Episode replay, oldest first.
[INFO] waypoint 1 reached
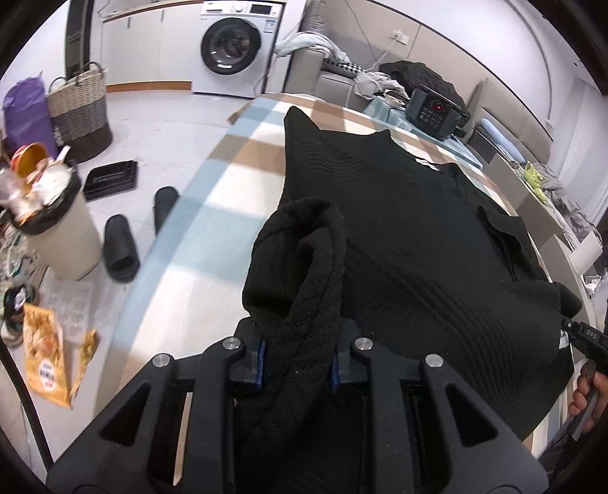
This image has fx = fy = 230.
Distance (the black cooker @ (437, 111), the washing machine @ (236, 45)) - 160.7 cm
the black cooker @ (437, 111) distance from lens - 81.9 cm
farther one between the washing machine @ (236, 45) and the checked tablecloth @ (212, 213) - the washing machine
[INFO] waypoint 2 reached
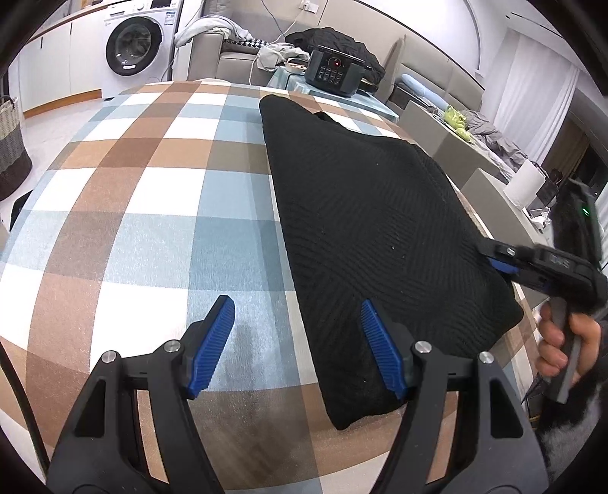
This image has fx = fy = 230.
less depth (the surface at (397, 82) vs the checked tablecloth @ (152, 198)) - the checked tablecloth @ (152, 198)
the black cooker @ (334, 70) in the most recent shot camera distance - 81.9 cm
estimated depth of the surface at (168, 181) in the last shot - 19.0 cm
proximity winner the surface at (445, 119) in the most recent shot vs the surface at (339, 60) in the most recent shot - the surface at (339, 60) in the most recent shot
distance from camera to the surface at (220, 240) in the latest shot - 16.9 cm
